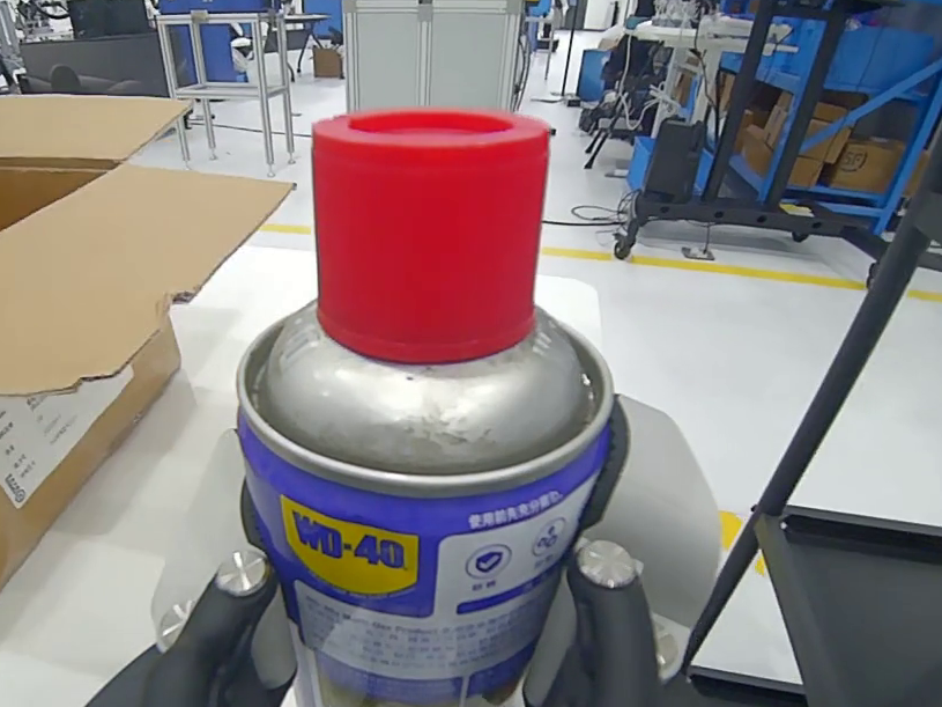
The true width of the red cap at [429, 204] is 3.0 centimeters.
